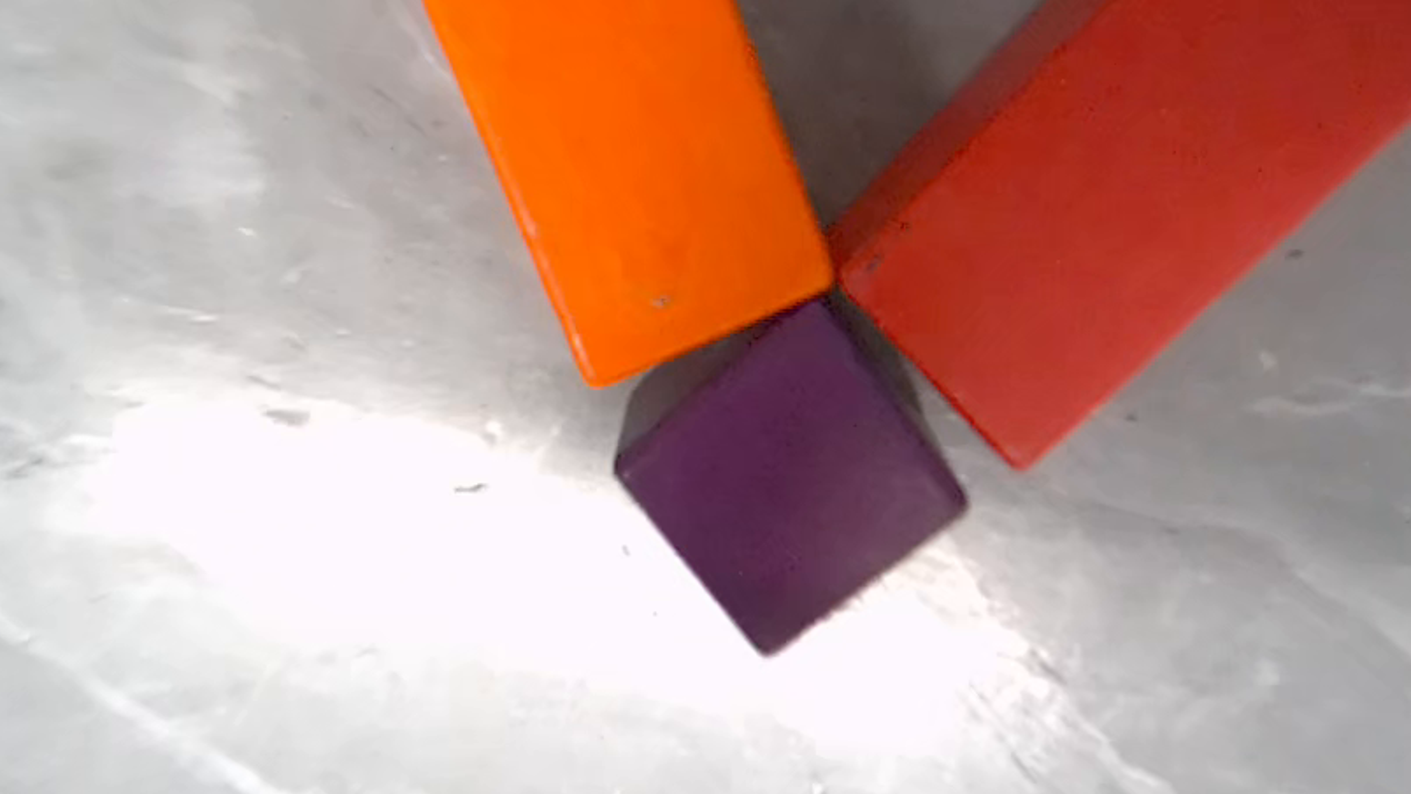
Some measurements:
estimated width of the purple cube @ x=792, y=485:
28 mm
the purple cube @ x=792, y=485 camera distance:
130 mm
